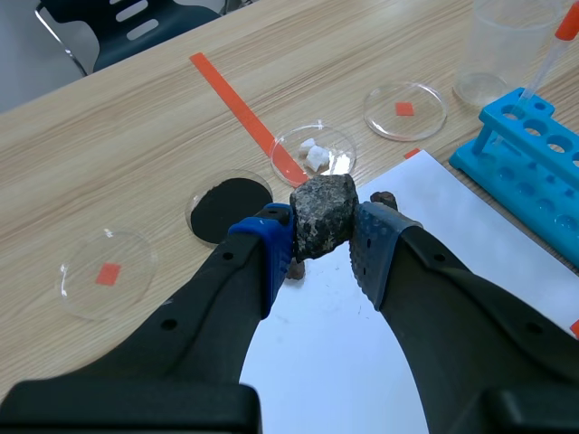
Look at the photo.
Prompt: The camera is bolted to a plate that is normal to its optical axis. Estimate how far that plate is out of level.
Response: Around 33 degrees.

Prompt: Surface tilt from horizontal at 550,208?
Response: Around 9 degrees.

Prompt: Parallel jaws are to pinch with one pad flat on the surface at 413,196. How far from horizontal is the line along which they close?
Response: Around 89 degrees.

